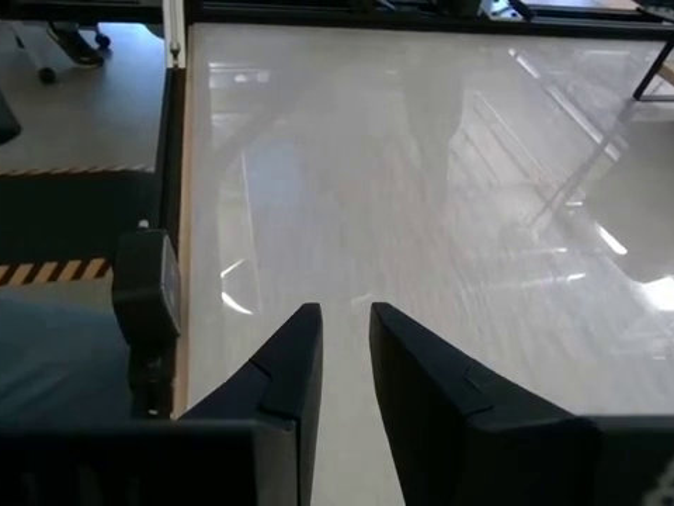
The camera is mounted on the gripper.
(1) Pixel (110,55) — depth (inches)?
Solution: 82.4 in
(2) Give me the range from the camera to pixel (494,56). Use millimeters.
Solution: 583 mm
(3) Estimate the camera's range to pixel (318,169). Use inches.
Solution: 15.1 in
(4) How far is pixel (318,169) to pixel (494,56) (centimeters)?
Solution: 34.2 cm
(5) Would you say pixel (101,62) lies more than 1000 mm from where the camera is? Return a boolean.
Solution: true
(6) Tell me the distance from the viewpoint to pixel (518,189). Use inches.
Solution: 15.9 in
